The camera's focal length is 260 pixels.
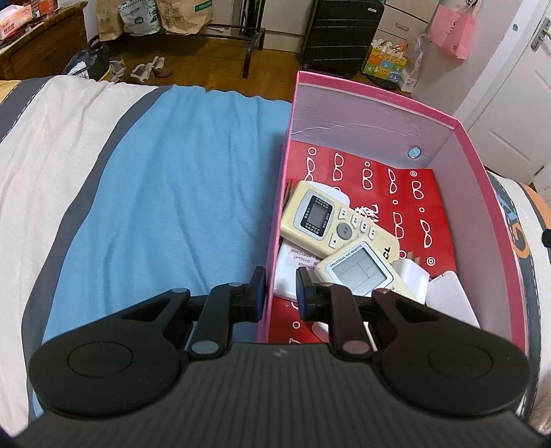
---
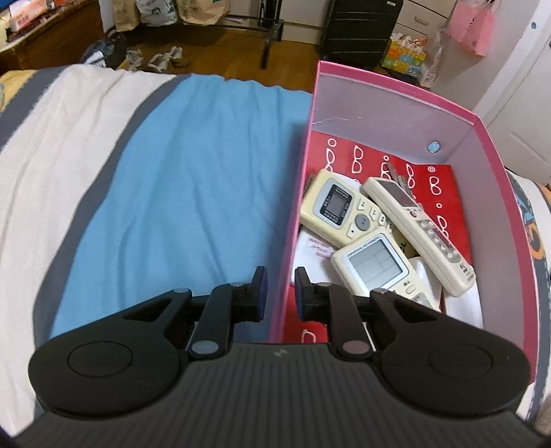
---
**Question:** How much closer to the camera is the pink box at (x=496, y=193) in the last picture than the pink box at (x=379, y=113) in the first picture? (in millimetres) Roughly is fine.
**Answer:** 68 mm.

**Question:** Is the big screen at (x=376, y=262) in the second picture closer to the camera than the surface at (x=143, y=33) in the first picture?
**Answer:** Yes.

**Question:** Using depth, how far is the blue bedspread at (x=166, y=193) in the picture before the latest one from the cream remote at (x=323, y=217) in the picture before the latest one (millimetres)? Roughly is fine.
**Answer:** 164 mm.

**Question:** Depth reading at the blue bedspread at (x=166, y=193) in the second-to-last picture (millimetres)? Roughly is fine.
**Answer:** 254 mm.

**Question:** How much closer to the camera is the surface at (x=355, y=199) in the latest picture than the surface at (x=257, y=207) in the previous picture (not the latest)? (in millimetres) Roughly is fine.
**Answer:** 37 mm.

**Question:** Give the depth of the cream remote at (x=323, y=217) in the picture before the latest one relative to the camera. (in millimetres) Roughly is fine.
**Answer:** 222 mm.

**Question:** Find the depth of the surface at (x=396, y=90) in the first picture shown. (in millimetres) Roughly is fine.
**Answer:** 1428 mm.

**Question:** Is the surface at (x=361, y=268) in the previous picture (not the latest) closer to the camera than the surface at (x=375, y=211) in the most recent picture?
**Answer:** Yes.

